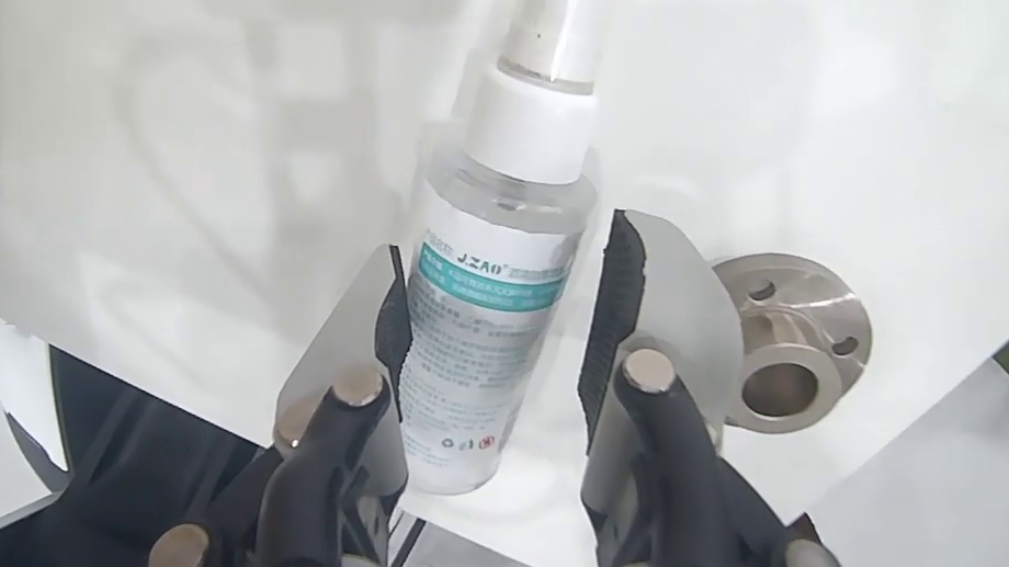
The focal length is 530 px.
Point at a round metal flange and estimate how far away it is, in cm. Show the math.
Position in the image: (807, 337)
Edges: (788, 256), (804, 427)
Apparent span = √((804 − 788)² + (427 − 256)²) = 172 px
True span ≈ 4.5 cm
Distance from the camera = focal length × true span / apparent span = 530 × 4.5 / 172 = 13.9 cm
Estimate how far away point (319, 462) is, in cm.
7.4
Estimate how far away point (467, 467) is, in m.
0.12
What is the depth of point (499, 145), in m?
0.09
